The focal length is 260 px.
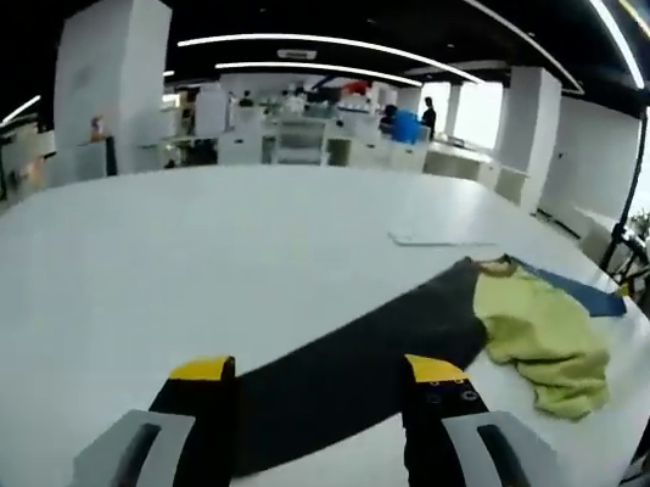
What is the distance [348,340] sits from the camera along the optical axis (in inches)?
10.36

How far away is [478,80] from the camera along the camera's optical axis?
4120 mm

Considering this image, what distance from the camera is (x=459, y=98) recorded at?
15.689 feet

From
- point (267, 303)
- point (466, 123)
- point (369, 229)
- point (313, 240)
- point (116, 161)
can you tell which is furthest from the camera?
point (466, 123)

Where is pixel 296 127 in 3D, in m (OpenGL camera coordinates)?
(-0.237, 0.988, -2.034)

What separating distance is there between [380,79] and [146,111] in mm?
6016

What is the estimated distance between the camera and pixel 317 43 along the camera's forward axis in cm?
443.5

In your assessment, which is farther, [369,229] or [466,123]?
[466,123]

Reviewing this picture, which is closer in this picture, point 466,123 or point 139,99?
point 139,99

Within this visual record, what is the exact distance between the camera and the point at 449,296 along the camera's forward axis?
33.7 cm

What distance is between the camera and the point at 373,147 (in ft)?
7.352

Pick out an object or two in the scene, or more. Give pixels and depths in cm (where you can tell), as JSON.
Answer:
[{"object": "thin pale strip", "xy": [435, 240], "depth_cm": 49.4}, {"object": "white table", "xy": [161, 269], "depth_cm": 33.5}, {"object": "large white pillar", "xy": [108, 79]}, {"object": "dark sheet", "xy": [345, 371], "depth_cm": 22.6}]

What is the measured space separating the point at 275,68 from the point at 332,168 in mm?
6338

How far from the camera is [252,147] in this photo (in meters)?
2.045

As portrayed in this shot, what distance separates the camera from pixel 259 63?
5221 mm

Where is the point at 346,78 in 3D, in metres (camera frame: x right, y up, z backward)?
(0.590, 4.348, -5.812)

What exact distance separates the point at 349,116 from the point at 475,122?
3.981 meters

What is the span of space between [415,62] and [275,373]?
271.95 inches
